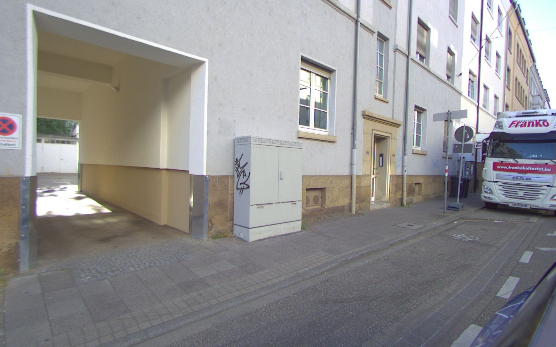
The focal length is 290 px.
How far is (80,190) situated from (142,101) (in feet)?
26.4

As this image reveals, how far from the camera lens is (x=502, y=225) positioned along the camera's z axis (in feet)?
25.3

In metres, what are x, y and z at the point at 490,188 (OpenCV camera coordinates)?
(8.17, 0.65, 10.88)

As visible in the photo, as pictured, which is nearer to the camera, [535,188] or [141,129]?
[141,129]

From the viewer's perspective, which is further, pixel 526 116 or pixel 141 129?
pixel 526 116

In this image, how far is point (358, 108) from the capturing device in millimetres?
8337

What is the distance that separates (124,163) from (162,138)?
2.55 metres

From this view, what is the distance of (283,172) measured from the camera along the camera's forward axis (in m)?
5.62

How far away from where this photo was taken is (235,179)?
18.0 ft

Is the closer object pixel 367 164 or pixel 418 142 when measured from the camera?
pixel 367 164

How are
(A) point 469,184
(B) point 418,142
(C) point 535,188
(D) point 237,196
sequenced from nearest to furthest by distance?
(D) point 237,196, (C) point 535,188, (B) point 418,142, (A) point 469,184

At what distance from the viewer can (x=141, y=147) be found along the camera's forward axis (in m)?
7.09

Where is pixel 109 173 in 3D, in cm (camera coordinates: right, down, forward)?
(-548, 12, 953)

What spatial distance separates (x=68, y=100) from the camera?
12.1 meters

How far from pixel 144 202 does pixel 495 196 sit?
11.9 m

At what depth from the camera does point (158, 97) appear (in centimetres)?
627

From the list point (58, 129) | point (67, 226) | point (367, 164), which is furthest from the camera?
point (58, 129)

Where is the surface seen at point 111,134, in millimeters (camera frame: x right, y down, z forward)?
(-5124, -1073, 9034)

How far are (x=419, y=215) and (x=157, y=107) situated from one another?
7568 millimetres

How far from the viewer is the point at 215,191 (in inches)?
206

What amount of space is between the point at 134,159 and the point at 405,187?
361 inches

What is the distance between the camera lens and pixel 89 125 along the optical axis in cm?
1135

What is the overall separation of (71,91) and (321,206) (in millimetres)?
11670
